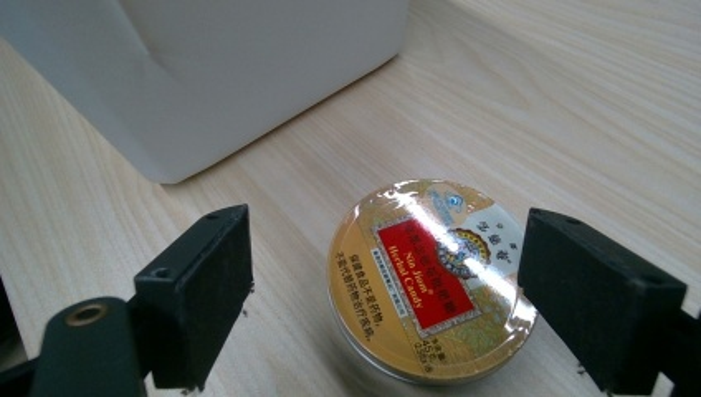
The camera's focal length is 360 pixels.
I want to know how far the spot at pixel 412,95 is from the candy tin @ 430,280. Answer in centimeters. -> 12.0
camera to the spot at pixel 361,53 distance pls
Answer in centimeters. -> 19.1
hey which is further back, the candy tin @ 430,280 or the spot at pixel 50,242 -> spot at pixel 50,242
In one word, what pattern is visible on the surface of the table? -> Woodgrain
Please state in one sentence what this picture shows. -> The picture shows a round tin of herbal candy on a light-coloured table, with black gripper jaws on either side and a white object behind it.
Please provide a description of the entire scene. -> A round, gold-coloured tin with a red label reading "Nin Jiom Herbal Candy" rests on a light table with a wood-like finish. A plain white object resembling a box stands in the upper left. The black jaws of a gripper extend into view from the left and right.
